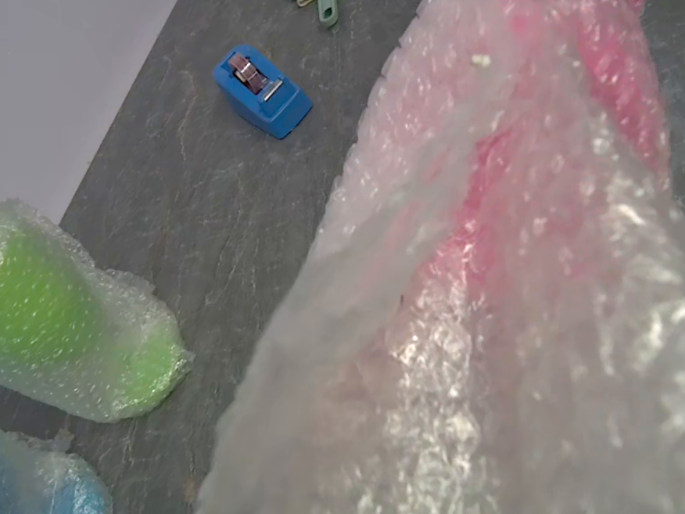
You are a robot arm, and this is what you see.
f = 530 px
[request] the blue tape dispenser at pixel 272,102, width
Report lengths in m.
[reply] From the image, the width of the blue tape dispenser at pixel 272,102 is estimated at 0.059m.
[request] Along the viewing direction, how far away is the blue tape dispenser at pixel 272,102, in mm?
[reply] Relative to the camera, the blue tape dispenser at pixel 272,102 sits at a depth of 539mm.
